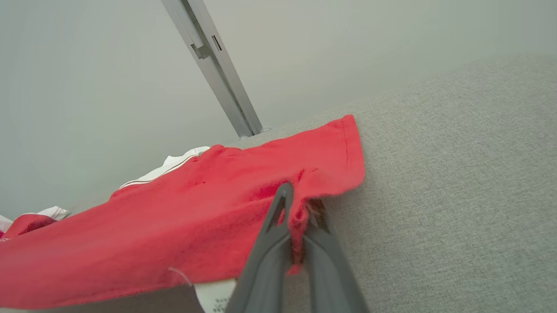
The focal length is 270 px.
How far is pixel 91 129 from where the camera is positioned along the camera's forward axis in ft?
2.499

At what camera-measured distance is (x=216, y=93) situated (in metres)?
0.723

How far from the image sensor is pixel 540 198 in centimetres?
19.3

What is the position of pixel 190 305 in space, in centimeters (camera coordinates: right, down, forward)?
(-7.7, 13.1, 23.2)

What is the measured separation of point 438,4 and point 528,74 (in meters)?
0.388

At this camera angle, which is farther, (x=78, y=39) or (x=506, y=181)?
(x=78, y=39)

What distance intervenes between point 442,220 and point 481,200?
1.44 inches

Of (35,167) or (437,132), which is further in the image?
(35,167)

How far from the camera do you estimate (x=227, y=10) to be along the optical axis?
0.623m

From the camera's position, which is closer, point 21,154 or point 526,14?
point 526,14

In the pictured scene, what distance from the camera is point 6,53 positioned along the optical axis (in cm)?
64.3

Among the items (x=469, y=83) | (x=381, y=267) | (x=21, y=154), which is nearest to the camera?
(x=381, y=267)

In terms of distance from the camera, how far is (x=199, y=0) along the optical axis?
612mm

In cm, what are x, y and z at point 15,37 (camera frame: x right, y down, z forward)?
(-60.8, -27.6, 62.4)

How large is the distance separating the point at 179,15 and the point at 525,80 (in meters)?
0.650

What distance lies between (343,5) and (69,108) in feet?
2.436

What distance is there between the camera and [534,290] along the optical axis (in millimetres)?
151

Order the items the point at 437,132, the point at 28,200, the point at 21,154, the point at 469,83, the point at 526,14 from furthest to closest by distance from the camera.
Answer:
the point at 28,200, the point at 21,154, the point at 526,14, the point at 469,83, the point at 437,132

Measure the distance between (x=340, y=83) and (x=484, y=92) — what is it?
0.421 metres

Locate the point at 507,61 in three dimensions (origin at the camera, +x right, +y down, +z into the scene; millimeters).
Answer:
(329, -137, 374)

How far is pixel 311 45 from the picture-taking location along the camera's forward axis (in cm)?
66.8

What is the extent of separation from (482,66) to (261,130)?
532 millimetres

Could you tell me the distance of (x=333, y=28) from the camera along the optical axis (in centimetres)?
64.7
